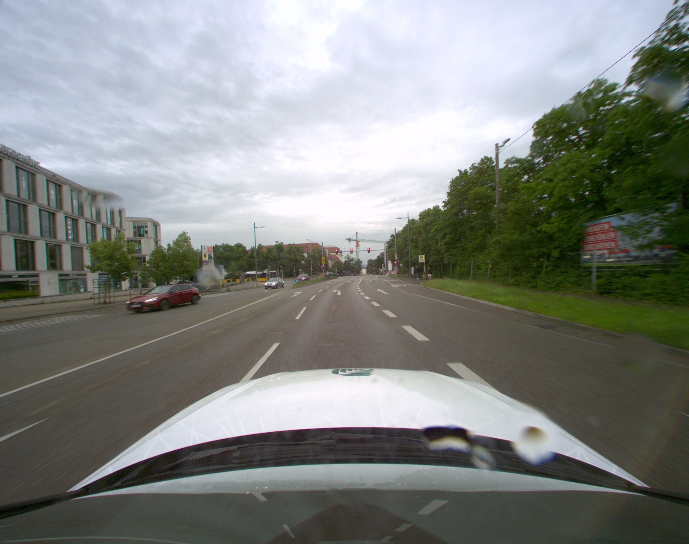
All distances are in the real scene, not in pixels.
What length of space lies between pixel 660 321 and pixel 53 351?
42.7ft

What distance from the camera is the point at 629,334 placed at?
5.11 m

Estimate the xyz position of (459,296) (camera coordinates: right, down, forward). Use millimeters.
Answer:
(6169, 1441, 14414)

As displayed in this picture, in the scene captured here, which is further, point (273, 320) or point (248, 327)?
point (273, 320)

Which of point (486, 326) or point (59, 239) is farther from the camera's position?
point (59, 239)

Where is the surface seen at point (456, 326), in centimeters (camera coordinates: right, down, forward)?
(286, 147, 690)

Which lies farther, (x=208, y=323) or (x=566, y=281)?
(x=566, y=281)

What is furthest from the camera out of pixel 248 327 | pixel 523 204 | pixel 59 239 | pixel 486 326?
pixel 59 239

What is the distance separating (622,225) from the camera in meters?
9.60

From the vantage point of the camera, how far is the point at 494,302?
34.1ft

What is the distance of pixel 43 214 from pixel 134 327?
3841 centimetres

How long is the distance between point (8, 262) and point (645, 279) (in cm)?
4883

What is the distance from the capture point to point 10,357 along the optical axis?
5.81m

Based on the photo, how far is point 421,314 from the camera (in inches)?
350

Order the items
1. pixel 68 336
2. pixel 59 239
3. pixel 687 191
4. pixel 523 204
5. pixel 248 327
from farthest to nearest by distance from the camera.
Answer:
pixel 59 239 → pixel 523 204 → pixel 687 191 → pixel 68 336 → pixel 248 327

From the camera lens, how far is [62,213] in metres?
34.2

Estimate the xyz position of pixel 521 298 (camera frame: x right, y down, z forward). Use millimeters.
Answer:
(6420, 1028, 9630)

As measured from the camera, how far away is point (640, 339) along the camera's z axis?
4.83 meters

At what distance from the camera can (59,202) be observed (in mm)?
34339

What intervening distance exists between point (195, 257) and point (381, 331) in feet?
92.8

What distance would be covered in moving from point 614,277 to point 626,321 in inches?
340

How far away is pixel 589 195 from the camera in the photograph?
12.9 m

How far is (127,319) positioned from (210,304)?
196 inches
